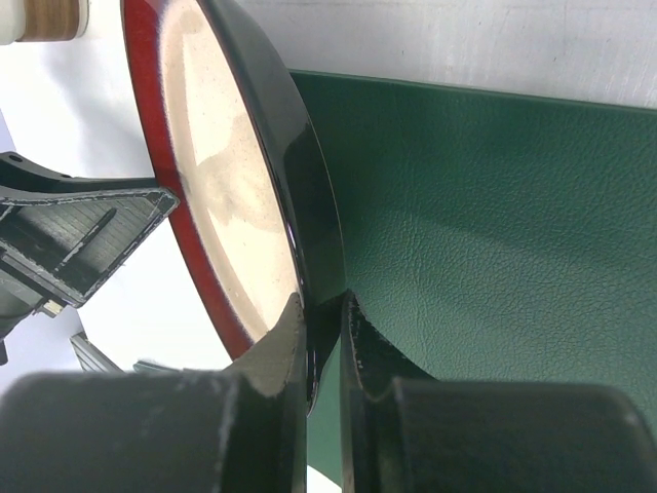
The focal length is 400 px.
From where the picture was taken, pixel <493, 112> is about 5.5 inches away.
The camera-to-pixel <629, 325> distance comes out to 5.6 inches.
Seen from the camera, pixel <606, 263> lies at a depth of 5.5 inches.
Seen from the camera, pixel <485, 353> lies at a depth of 7.3 inches.
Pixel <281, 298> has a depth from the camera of 8.0 inches.
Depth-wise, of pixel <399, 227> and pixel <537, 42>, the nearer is pixel <537, 42>.
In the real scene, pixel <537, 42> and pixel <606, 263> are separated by 3.1 inches, point to point.
